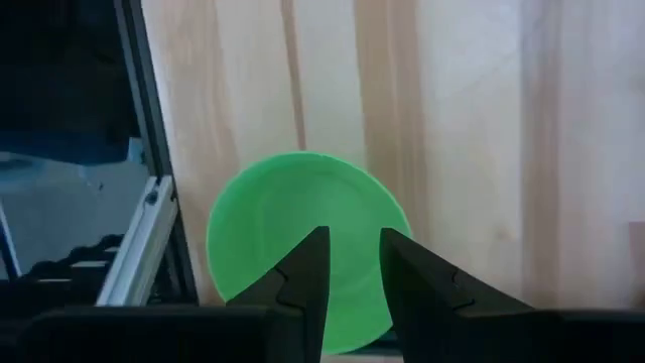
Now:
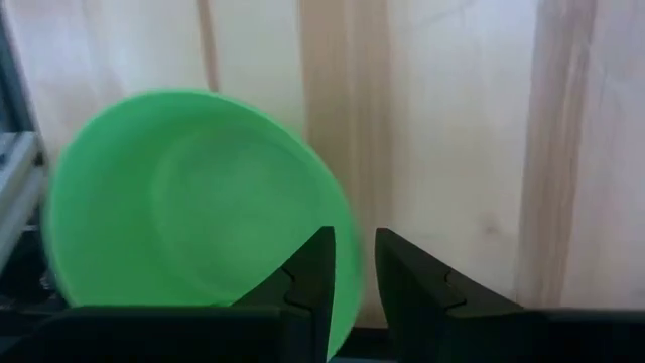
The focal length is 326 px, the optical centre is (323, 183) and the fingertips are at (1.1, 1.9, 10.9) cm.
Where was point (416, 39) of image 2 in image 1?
[441, 109]
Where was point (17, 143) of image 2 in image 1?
[160, 184]
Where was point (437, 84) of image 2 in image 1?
[456, 136]
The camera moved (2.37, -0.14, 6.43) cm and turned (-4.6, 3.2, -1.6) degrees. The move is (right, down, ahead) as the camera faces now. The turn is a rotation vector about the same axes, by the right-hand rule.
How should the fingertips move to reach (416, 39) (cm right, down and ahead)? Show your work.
In image 1: (441, 109)
Lens distortion: small
With the camera's turn undone = (441, 109) rotated by (4.6, -3.2, 1.6) degrees = (425, 86)
Parallax in y = 86 - 39 = 47 px
Pixels from centre = 86 - 183 = -97 px
Depth = (focal length · move down - pixels from centre · move ahead) / parallax = (326 · (-0.14) - (-97) · 6.43) / 47 = (-45.64 - (-623.71)) / 47 = 578.07 / 47 = 12.3 cm
Right of the camera = (x - centre x) · depth / focal length = (416 - 323) · 12.3 / 326 = 3.5 cm
Down from the camera = (y - centre y) · depth / focal length = (39 - 183) · 12.3 / 326 = -5.4 cm
Offset = (right, down, depth) - fingertips = (3.5, -5.4, 12.3) - (1.1, 1.9, 10.9) = (2.4, -7.3, 1.4) cm
Between the fingers? no
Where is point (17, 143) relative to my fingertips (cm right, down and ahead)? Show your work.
In image 1: (160, 184)
Lens distortion: small
With the camera's turn undone = (160, 184) rotated by (4.6, -3.2, 1.6) degrees = (136, 152)
Parallax in x = 136 - 17 = 119 px
Pixels from centre = 136 - 323 = -187 px
Depth = (focal length · move right - pixels from centre · move ahead) / parallax = (326 · 2.37 - (-187) · 6.43) / 119 = (772.62 - (-1202.41)) / 119 = 1975.03 / 119 = 16.6 cm
Right of the camera ≈ -15.8 cm
Down from the camera ≈ -2.1 cm
Offset = (right, down, depth) - fingertips = (-15.8, -2.1, 16.6) - (1.1, 1.9, 10.9) = (-16.9, -4.0, 5.7) cm
Between the fingers? no
